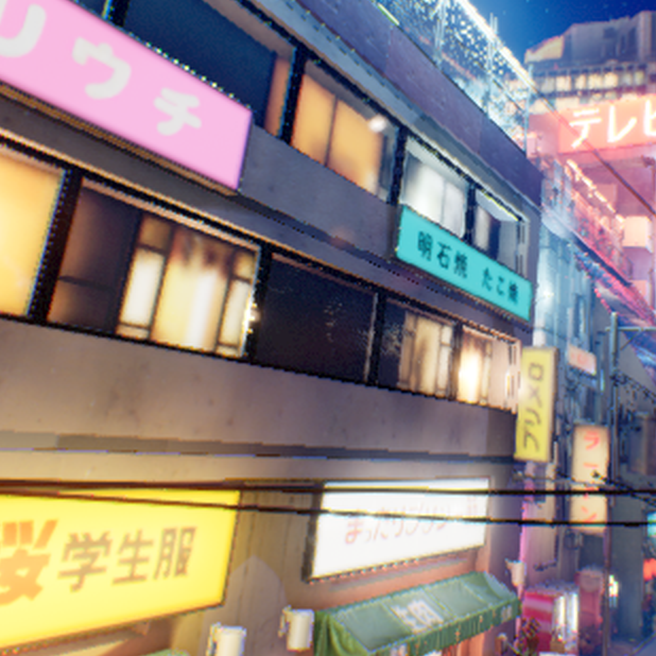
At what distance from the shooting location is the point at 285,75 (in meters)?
10.2

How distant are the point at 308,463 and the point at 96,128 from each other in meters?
5.17

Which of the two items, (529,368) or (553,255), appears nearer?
(529,368)

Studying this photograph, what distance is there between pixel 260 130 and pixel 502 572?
10688mm

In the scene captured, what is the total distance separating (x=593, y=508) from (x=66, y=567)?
59.8 feet

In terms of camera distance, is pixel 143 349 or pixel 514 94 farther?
pixel 514 94

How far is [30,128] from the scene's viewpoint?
6772 mm

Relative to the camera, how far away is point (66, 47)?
681 centimetres

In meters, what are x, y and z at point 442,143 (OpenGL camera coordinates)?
(2.22, 3.57, -12.56)

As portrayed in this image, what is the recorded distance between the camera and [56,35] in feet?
22.1

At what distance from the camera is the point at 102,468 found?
7536 mm

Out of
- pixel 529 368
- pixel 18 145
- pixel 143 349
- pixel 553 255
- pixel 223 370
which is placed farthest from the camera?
pixel 553 255

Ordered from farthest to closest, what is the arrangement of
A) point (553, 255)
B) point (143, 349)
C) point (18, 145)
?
1. point (553, 255)
2. point (143, 349)
3. point (18, 145)

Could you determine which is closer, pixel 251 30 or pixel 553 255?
pixel 251 30

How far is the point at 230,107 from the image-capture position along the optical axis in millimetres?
8350

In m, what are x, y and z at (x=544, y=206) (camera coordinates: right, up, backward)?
(10.05, 5.61, -29.76)

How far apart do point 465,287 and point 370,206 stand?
3326mm

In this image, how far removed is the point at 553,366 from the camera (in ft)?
49.0

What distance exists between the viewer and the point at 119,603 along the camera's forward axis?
792 cm

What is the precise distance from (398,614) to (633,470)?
9.56 m

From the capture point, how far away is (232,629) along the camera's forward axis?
888cm

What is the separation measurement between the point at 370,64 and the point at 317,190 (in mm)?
2630

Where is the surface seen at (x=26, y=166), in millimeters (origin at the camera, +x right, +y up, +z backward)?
(-2953, 1685, -7420)
